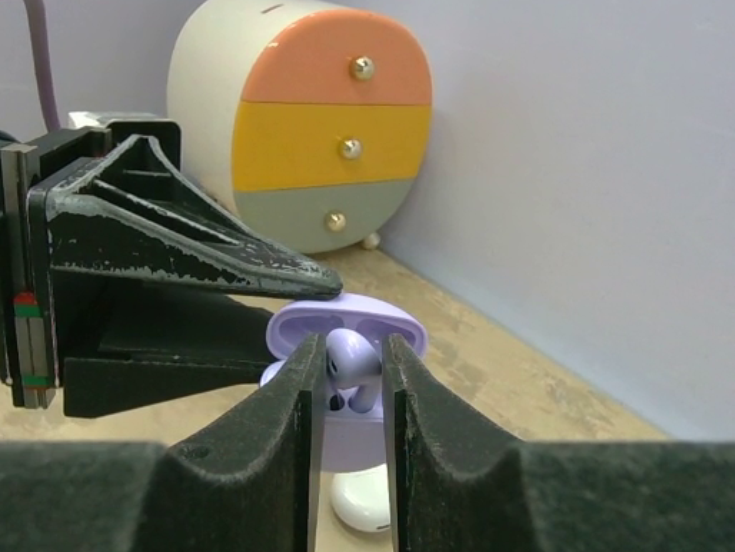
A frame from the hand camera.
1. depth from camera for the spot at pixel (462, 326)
roughly 0.566 m
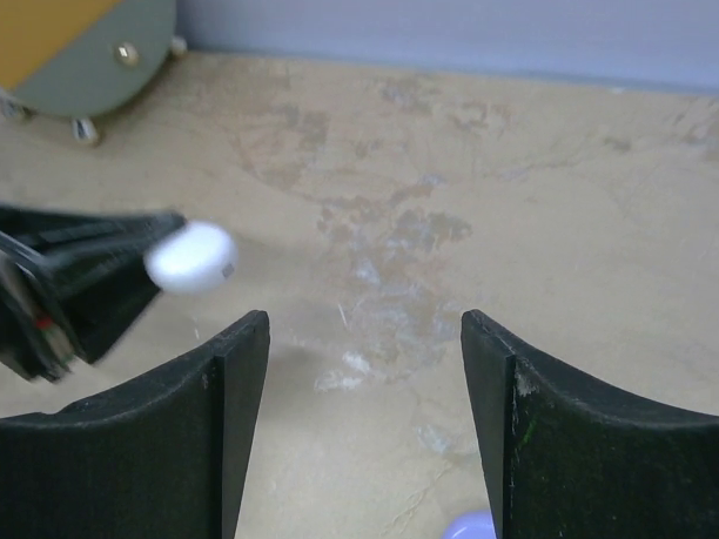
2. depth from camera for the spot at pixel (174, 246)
roughly 0.250 m
